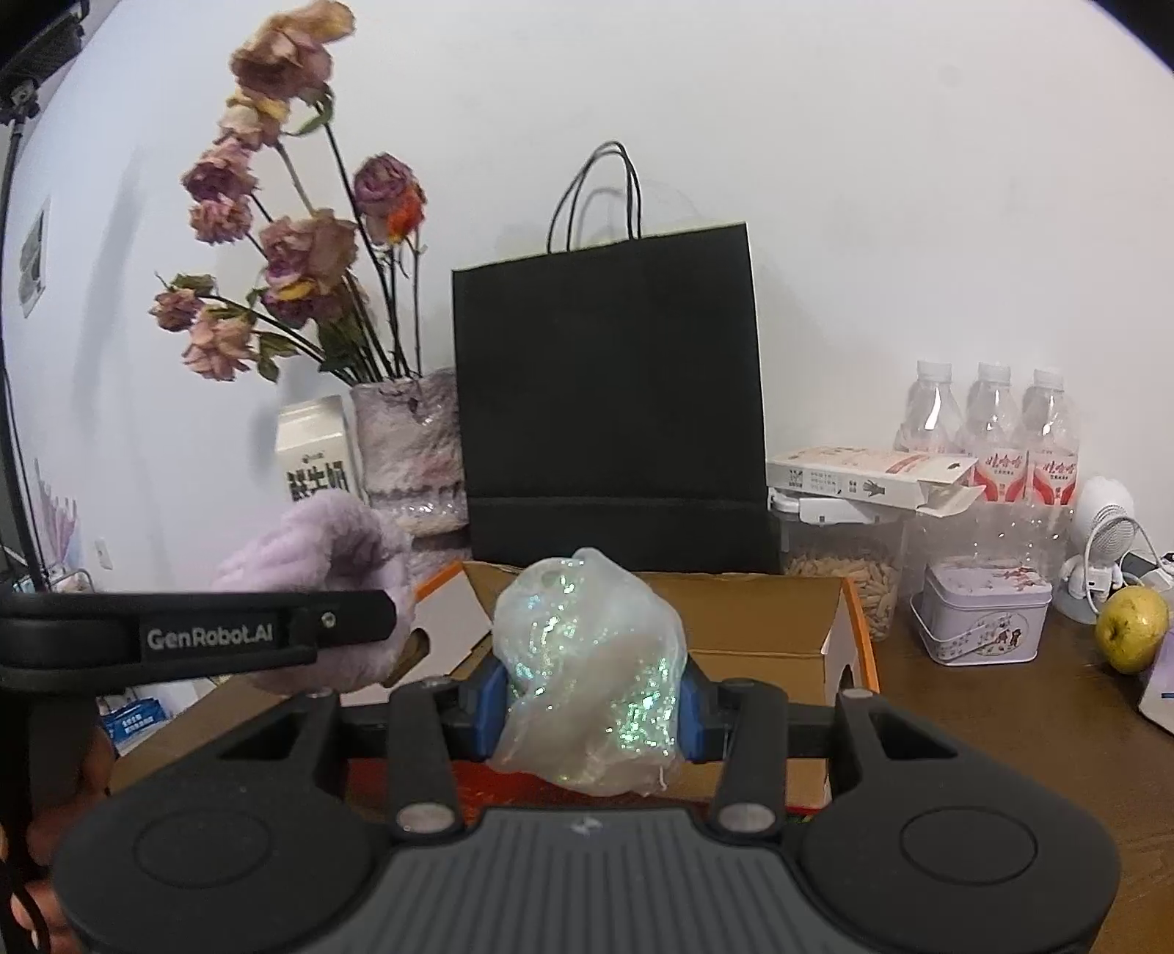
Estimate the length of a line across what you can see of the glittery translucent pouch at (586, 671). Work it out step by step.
Actual size ~ 3.9 cm
Edge pixels: (507, 670), (681, 673)
Apparent size = sqrt((681 - 507)**2 + (673 - 670)**2) = 174 px
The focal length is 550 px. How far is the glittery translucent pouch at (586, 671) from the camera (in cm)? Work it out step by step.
Distance = focal length * actual size / apparent size = 550 * 3.9 / 174 = 12.3 cm
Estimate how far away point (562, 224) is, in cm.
47.1
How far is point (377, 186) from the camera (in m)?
0.32
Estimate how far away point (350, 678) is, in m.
0.17
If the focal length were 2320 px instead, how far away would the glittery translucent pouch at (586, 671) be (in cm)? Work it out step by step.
Distance = focal length * actual size / apparent size = 2320 * 3.9 / 174 = 52.0 cm
